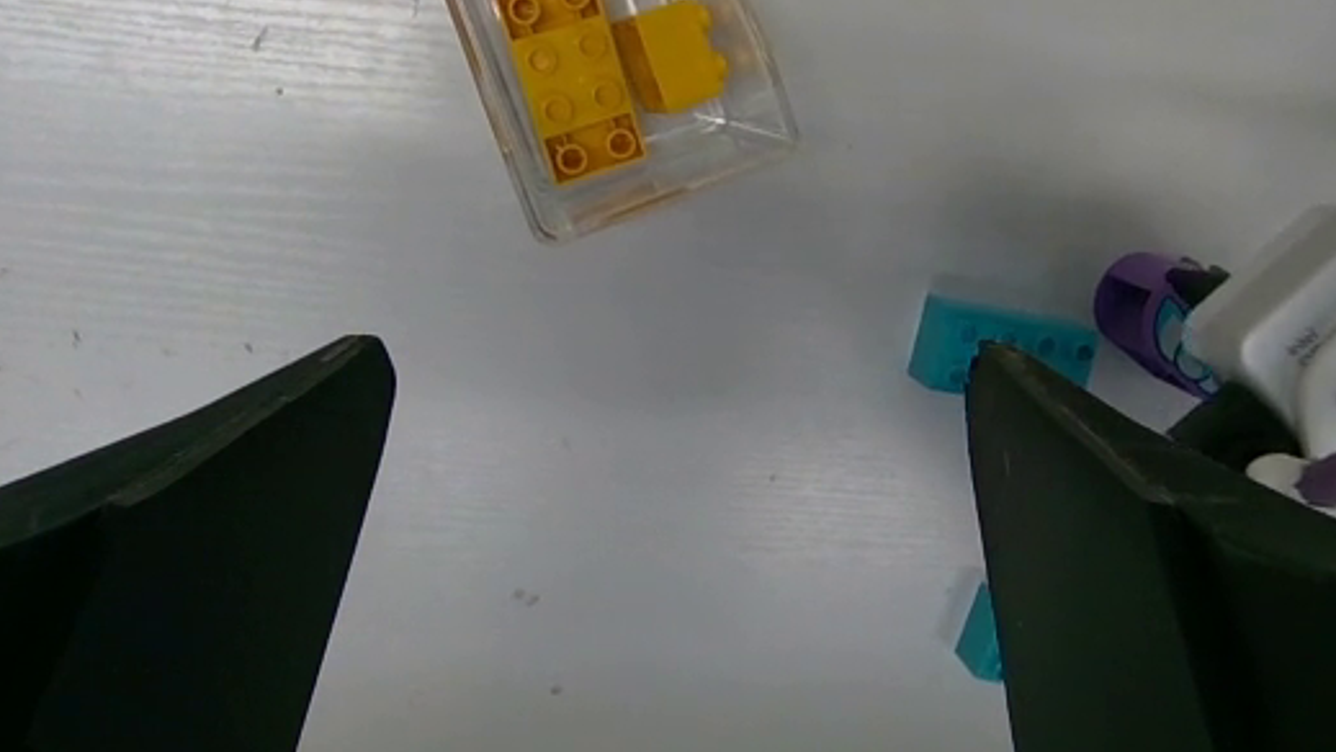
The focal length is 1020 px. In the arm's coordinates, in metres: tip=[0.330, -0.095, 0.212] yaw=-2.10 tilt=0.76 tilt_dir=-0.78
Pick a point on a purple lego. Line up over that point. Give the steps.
Purple lego: pixel (1141, 312)
Going straight down, the gripper lands at: (546, 215)
Error right in the image ≈ 0.212 m
Error up in the image ≈ -0.037 m
Image right, in the arm's axes = (cos(yaw), sin(yaw)) = (cos(-2.10), sin(-2.10)) = (-0.505, -0.863)
Image up, in the arm's axes = (-sin(yaw), cos(yaw)) = (0.863, -0.505)
Move = error right × image right + error up × image up = 0.212 × (-0.505, -0.863) + (-0.037) × (0.863, -0.505) = (-0.139, -0.164) m
Target = tip + move = (0.330, -0.095) + (-0.139, -0.164) = (0.191, -0.259) m
Distance to move = √((-0.139)² + (-0.164)²) = 0.215 m
Already lined up (within 0.02 m)? 0.215 ≥ 0.02, so no
